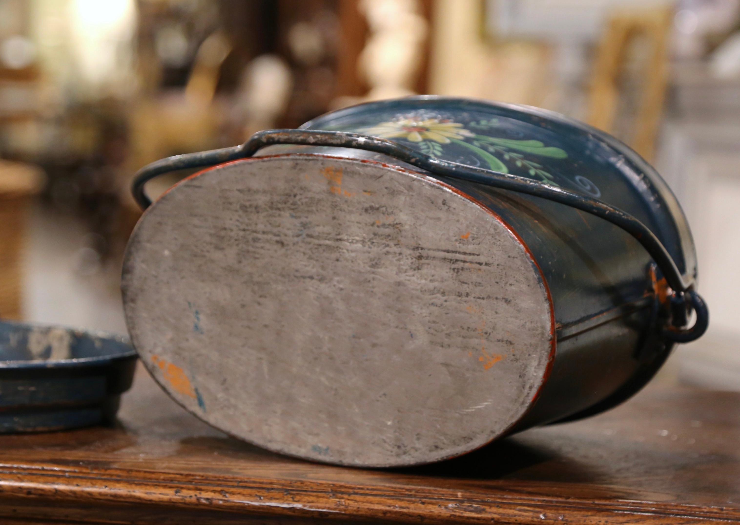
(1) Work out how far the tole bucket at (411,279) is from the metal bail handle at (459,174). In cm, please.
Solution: I'd say 5.9 cm.
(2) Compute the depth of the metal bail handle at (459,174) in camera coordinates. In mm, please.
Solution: About 652 mm from the camera.
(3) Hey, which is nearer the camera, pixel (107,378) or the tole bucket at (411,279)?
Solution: Closer: the tole bucket at (411,279)
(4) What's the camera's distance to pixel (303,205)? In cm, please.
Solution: I'd say 67.6 cm.
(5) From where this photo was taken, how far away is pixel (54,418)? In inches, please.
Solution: About 29.5 in from the camera.
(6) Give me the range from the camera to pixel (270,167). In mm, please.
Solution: It's about 677 mm away.
